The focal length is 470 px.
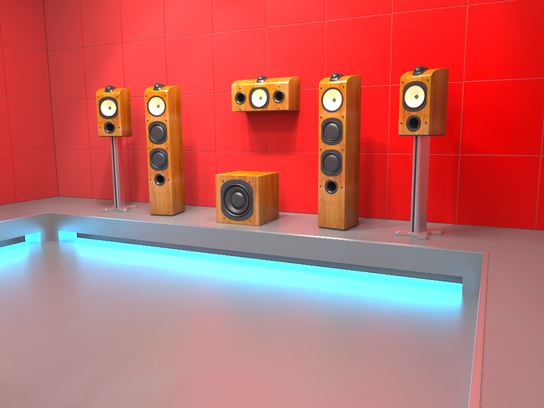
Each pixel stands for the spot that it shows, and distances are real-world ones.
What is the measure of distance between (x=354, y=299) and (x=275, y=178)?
51.2 inches

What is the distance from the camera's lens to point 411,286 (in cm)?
281

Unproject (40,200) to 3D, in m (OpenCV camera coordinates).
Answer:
(-2.36, -0.04, 4.79)

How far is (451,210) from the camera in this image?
3388mm

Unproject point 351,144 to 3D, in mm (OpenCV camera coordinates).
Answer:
(534, -398, 3167)

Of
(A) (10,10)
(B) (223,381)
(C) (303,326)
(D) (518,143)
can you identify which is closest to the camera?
(B) (223,381)

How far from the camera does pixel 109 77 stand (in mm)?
4549

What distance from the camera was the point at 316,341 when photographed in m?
2.09

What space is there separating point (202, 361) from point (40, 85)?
400 cm

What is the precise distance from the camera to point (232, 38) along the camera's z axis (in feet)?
12.9

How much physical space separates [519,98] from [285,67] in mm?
1716

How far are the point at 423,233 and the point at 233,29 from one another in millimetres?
2276

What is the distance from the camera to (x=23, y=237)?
13.3ft

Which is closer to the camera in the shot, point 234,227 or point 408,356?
point 408,356

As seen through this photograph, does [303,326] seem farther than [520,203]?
No

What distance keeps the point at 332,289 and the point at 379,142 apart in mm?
1319

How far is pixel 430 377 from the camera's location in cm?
178

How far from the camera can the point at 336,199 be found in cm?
319

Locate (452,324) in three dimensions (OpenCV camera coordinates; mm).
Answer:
(865, 577, 2260)

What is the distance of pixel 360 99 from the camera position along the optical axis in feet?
10.6

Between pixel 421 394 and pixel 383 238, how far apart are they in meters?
1.38

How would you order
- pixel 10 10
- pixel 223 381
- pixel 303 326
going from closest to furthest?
pixel 223 381, pixel 303 326, pixel 10 10

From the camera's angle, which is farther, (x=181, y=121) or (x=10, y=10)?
(x=10, y=10)
